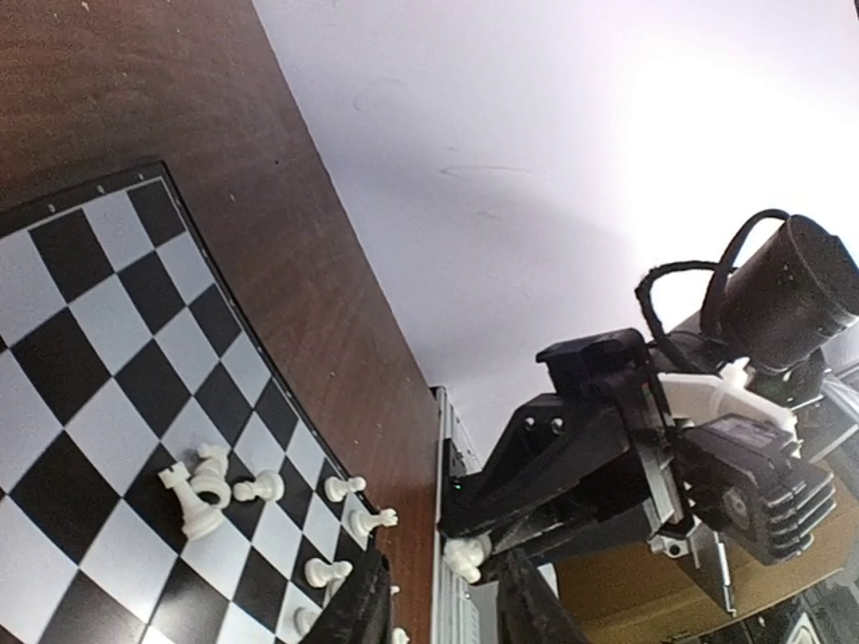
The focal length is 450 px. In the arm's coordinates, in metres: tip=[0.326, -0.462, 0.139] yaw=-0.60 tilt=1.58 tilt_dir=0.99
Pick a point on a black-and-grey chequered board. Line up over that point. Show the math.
Black-and-grey chequered board: pixel (132, 361)
Spot straight below the gripper: (146, 608)
Gap right in the picture ≈ -0.064 m
Gap up in the picture ≈ 0.067 m
Picture right, in the arm's axes = (cos(yaw), sin(yaw)) = (cos(-0.60), sin(-0.60)) = (0.825, -0.565)
Picture up, in the arm's axes = (-sin(yaw), cos(yaw)) = (0.565, 0.825)
Move = gap right · picture right + gap up · picture up = -0.064 · (0.825, -0.565) + 0.067 · (0.565, 0.825) = (-0.015, 0.091) m
Target = tip + move = (0.326, -0.462) + (-0.015, 0.091) = (0.311, -0.371) m
Length of the move = √((-0.015)² + 0.091²) = 0.092 m
Lined up to begin with (within 0.02 m)? 0.092 ≥ 0.02, so no
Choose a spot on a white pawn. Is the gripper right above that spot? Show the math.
White pawn: pixel (338, 489)
Spot straight below the gripper: (146, 608)
Gap right in the picture ≈ 0.071 m
Gap up in the picture ≈ 0.139 m
Picture right, in the arm's axes = (cos(yaw), sin(yaw)) = (cos(-0.60), sin(-0.60)) = (0.825, -0.565)
Picture up, in the arm's axes = (-sin(yaw), cos(yaw)) = (0.565, 0.825)
Move = gap right · picture right + gap up · picture up = 0.071 · (0.825, -0.565) + 0.139 · (0.565, 0.825) = (0.137, 0.075) m
Target = tip + move = (0.326, -0.462) + (0.137, 0.075) = (0.463, -0.387) m
Length of the move = √(0.137² + 0.075²) = 0.156 m
Lined up (within 0.02 m)? 0.156 ≥ 0.02, so no
